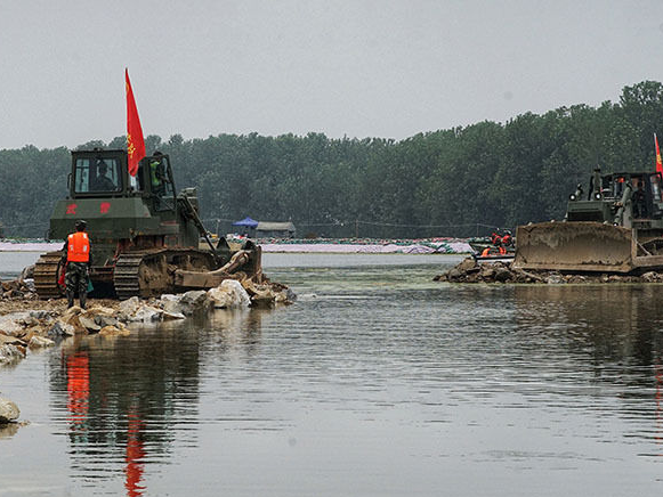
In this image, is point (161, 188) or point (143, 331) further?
point (161, 188)

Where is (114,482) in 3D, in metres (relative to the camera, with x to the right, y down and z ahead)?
(-1.42, 1.54, 8.34)

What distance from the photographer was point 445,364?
15559mm

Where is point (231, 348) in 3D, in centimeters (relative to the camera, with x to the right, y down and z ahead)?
(-140, 139, 1782)

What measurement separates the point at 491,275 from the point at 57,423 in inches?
1174

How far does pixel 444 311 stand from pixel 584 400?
13.6 metres

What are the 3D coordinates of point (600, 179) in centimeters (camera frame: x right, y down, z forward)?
(879, -225, 4230)

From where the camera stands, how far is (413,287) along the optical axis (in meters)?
37.0

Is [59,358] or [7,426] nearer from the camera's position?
[7,426]

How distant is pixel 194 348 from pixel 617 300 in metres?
14.2

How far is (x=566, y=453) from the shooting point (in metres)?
9.44

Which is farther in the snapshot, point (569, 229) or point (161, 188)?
point (569, 229)

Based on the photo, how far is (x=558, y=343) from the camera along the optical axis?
18.3 metres

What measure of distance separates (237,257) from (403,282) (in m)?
11.1

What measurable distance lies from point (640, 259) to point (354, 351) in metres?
24.0

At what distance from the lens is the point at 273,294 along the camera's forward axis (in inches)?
1132

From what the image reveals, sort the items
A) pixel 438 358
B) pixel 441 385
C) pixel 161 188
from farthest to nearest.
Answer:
pixel 161 188 > pixel 438 358 > pixel 441 385

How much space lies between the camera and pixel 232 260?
103ft

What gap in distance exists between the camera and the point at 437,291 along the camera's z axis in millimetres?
34671

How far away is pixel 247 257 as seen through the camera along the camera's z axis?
31690mm

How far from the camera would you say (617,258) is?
39362 millimetres

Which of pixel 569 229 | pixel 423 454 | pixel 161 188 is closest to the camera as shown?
pixel 423 454

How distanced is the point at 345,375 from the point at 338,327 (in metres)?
7.26
